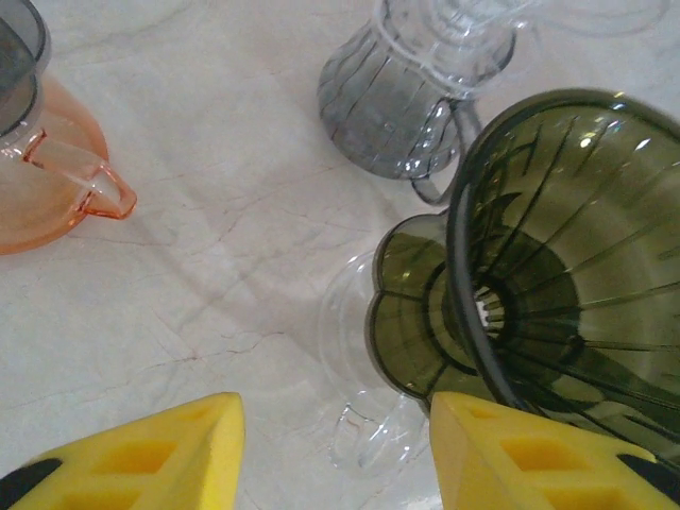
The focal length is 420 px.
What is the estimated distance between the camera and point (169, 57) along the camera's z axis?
27.7 centimetres

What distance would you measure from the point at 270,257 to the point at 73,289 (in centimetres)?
10.9

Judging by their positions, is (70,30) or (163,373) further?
(70,30)

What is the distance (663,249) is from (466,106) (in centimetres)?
11.8

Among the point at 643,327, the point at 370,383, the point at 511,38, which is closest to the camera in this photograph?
the point at 643,327

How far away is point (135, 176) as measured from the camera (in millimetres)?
250

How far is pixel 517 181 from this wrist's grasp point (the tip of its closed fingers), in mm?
91

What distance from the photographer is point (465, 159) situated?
9.9cm

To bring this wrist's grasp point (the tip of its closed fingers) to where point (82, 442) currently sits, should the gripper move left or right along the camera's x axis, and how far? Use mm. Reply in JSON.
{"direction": "left", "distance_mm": 42}

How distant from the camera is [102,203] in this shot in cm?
21.2

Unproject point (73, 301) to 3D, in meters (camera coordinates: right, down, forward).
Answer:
(-0.141, 0.024, 0.224)

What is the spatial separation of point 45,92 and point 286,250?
0.173m

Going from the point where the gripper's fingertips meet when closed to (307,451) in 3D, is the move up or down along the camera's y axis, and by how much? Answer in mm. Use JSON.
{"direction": "down", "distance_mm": 74}

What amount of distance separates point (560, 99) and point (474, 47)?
0.117 metres

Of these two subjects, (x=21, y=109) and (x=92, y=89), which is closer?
(x=21, y=109)

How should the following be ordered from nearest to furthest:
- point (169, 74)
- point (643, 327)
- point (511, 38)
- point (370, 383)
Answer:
1. point (643, 327)
2. point (511, 38)
3. point (370, 383)
4. point (169, 74)

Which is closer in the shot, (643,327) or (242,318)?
(643,327)

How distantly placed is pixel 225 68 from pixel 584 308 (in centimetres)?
25.9

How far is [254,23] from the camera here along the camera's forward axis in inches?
11.82

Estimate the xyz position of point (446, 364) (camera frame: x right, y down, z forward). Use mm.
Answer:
(44, 42, 162)

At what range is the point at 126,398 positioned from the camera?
0.218m

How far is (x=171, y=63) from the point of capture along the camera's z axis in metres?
0.276

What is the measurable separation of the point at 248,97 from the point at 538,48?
10.52 inches

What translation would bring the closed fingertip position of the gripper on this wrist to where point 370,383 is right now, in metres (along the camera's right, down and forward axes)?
(0.021, 0.042, 0.160)

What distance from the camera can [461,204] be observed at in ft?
0.313

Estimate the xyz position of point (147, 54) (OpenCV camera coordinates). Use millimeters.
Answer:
(-123, -133, 273)

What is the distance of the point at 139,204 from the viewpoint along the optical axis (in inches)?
9.70
